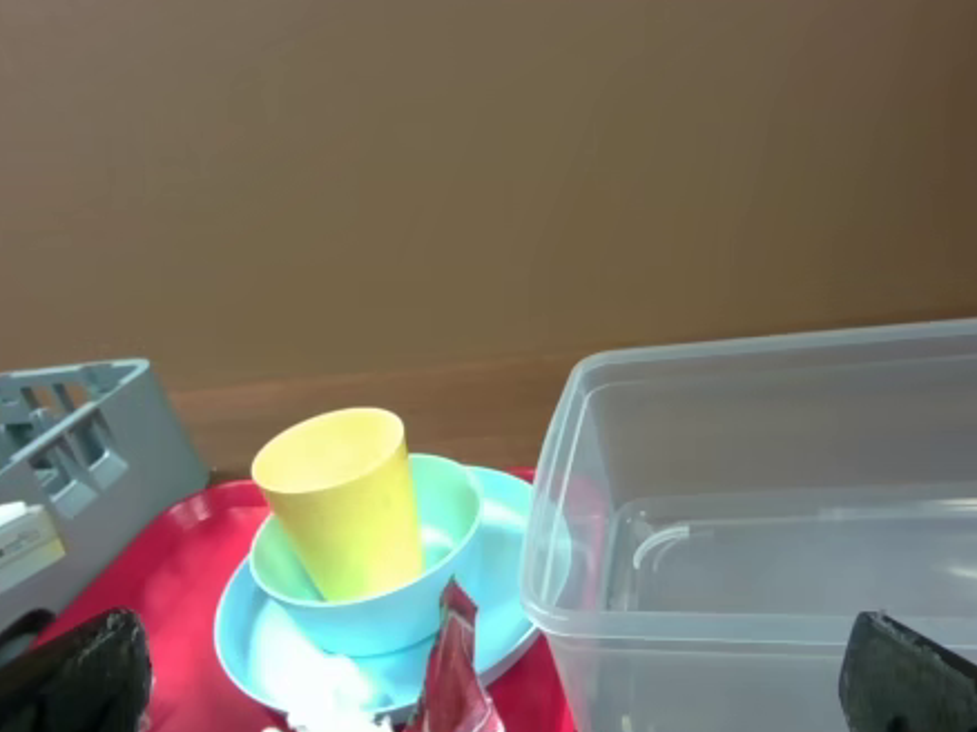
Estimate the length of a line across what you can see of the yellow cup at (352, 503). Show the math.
True size ~ 6.5 cm
Edges: (273, 516), (414, 493)
Apparent size = sqrt((414 - 273)**2 + (516 - 493)**2) = 143 px
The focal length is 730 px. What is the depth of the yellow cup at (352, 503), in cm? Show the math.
Depth = focal length * true size / apparent size = 730 * 6.5 / 143 = 33.2 cm
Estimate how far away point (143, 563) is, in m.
0.441
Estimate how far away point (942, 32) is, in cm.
48.3
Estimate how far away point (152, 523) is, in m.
0.468
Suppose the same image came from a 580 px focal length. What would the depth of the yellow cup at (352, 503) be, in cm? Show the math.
Depth = focal length * true size / apparent size = 580 * 6.5 / 143 = 26.4 cm
